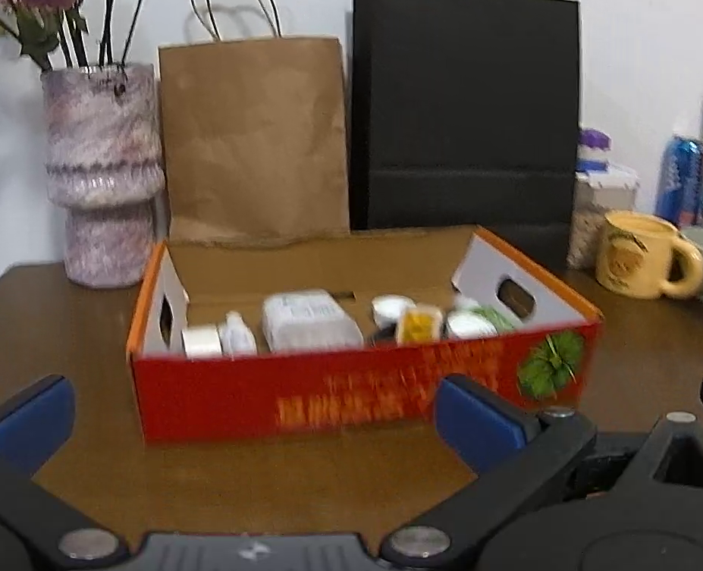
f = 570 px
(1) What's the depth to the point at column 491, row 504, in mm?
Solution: 73 mm
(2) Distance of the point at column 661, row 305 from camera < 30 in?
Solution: yes
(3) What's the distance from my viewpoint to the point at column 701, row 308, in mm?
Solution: 577 mm
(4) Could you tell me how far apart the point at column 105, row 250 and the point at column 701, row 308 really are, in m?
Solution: 0.683 m
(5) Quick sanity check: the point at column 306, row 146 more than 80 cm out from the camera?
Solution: no
